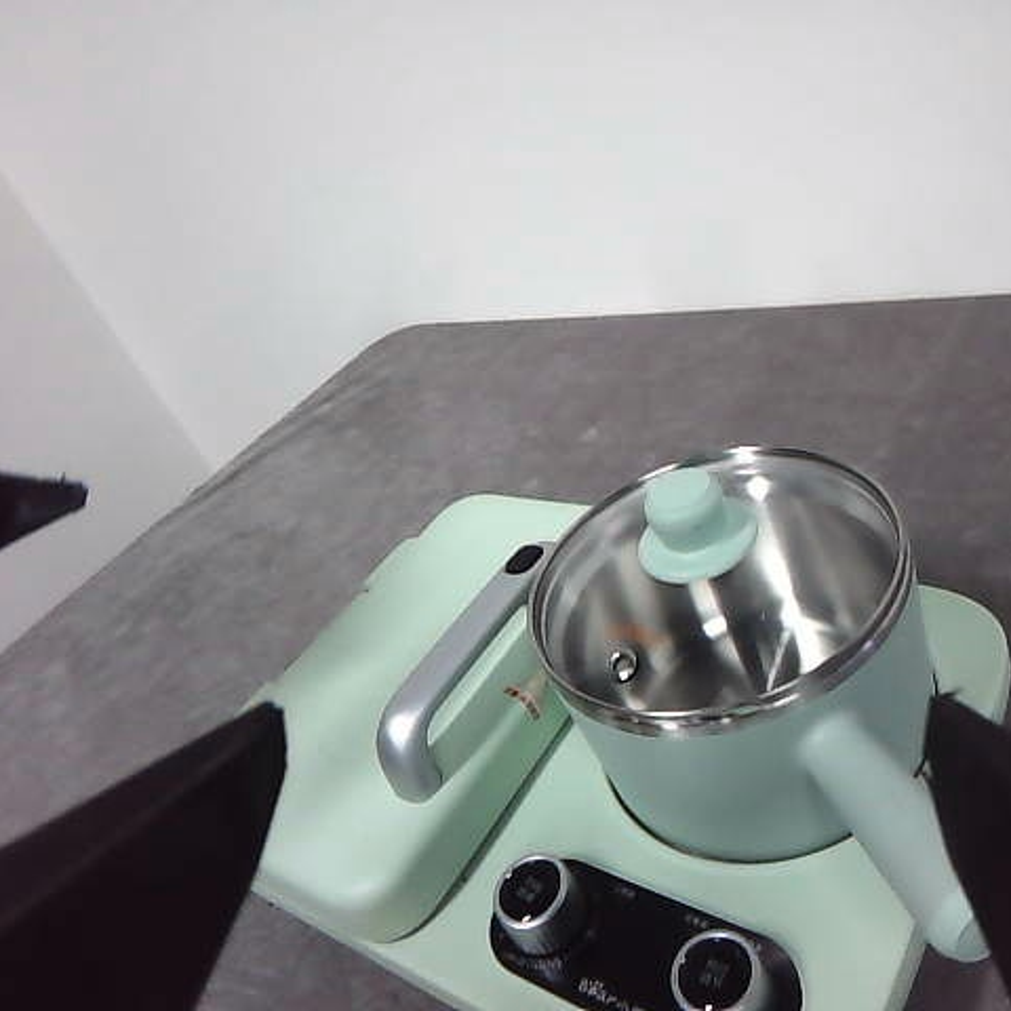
[request] Is the width of the lid at (x=740, y=578) above 8 inches? Reply YES or NO.
[reply] NO.
[request] The chrome handle at (x=411, y=769) — depth? Tell me briefly.
[reply] I'd estimate 16.2 inches.
[request] Guess the length of the lid at (x=740, y=578). Tell me briefly.
[reply] 6.0 inches end to end.
